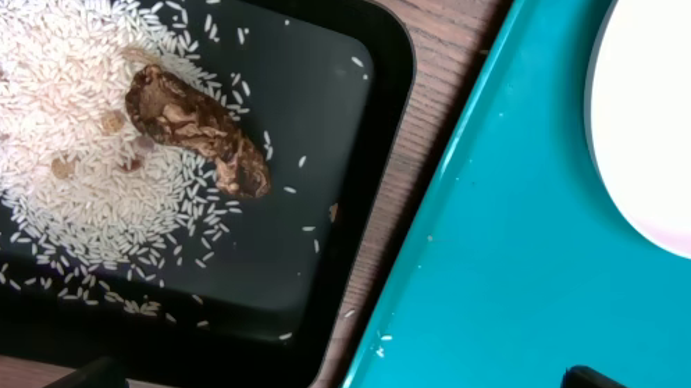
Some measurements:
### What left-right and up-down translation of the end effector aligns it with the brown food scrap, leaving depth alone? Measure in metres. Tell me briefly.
Correction is 0.061 m left and 0.026 m up.

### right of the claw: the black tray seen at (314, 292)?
no

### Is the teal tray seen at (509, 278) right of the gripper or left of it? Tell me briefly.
Right, I think.

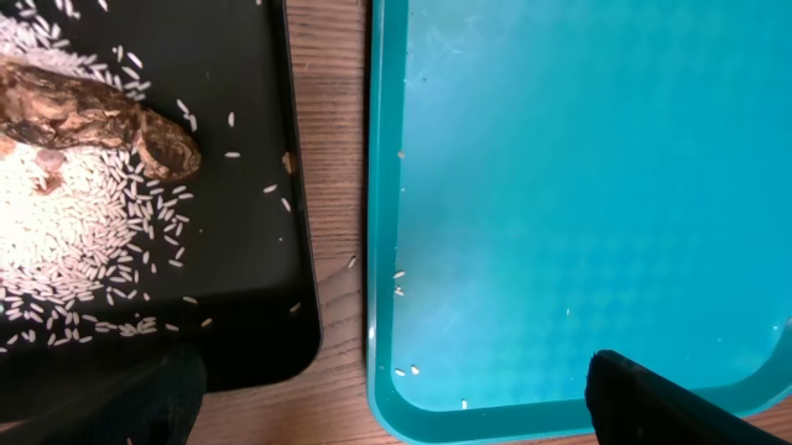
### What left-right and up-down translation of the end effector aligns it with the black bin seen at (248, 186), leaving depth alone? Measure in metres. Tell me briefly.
Correction is 0.069 m left and 0.006 m up.

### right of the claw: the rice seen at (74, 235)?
no

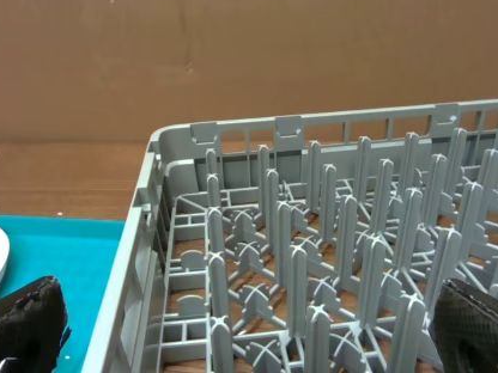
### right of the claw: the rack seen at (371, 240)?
yes

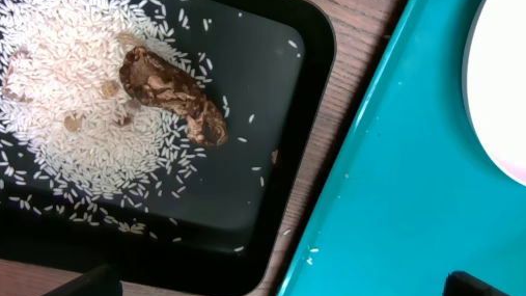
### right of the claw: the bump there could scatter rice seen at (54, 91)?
no

